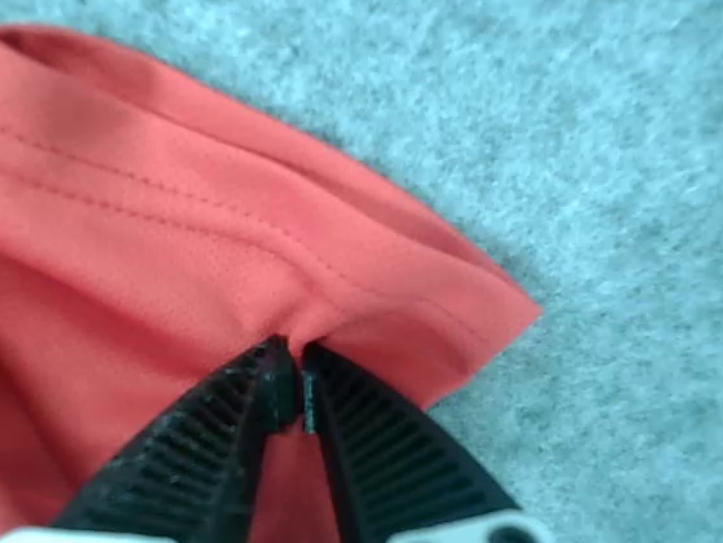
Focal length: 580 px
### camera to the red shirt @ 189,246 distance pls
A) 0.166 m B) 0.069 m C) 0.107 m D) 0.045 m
C

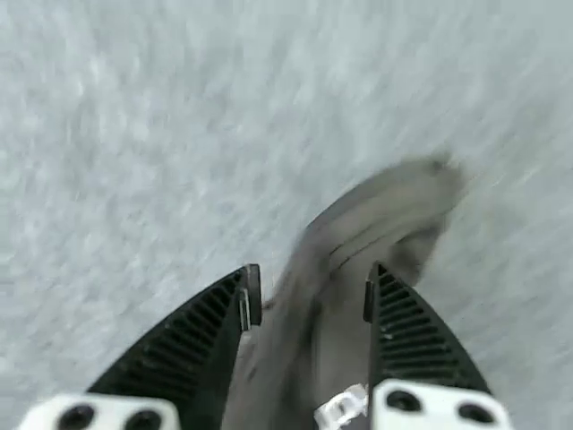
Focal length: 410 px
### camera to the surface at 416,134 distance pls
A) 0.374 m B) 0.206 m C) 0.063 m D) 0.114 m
B

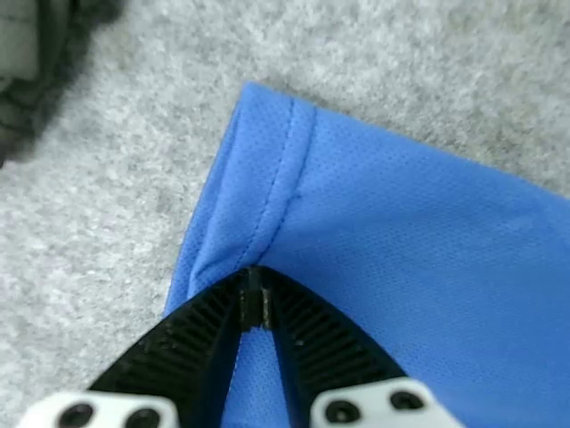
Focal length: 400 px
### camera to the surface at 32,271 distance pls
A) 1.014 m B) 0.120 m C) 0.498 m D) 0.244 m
B

